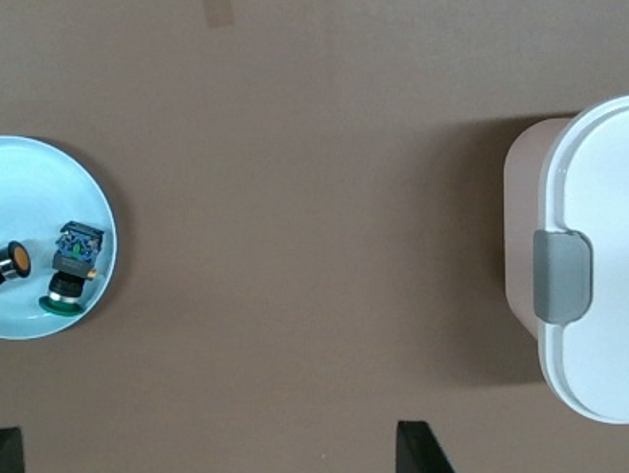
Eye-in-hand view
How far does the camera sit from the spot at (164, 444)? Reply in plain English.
Looks like 60.9 centimetres.
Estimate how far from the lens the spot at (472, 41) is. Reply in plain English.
It's about 55.2 centimetres away.
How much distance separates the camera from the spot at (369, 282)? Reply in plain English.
The spot at (369, 282) sits about 59.3 centimetres away.
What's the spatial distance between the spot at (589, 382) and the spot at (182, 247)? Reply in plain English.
approx 33.9 centimetres
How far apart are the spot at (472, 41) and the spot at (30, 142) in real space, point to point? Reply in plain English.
Looks like 39.3 centimetres.
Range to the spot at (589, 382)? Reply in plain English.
It's 46.4 centimetres away.
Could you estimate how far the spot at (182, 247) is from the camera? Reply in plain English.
About 56.7 centimetres.
